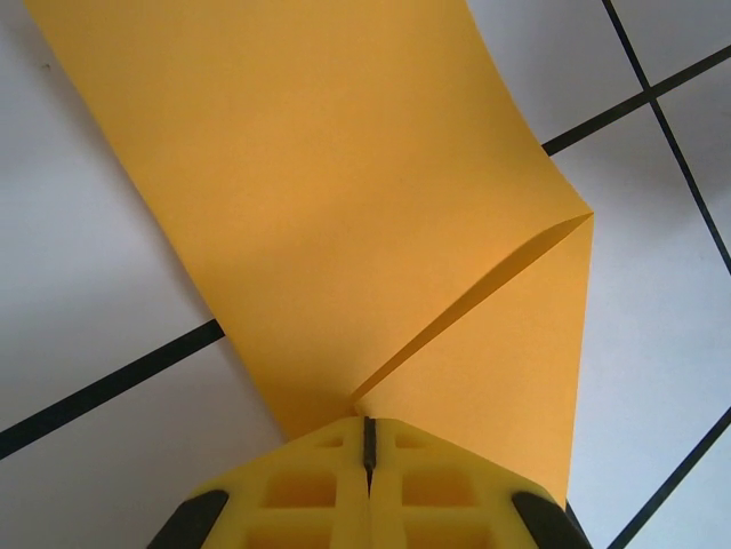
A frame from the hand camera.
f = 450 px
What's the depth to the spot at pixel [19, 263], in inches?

3.1 in

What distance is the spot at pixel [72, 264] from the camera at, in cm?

8.0 cm

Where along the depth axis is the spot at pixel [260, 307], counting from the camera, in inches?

3.5 in

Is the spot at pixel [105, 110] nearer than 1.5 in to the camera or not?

no

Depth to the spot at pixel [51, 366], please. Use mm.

77 mm

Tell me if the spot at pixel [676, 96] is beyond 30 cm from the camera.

no

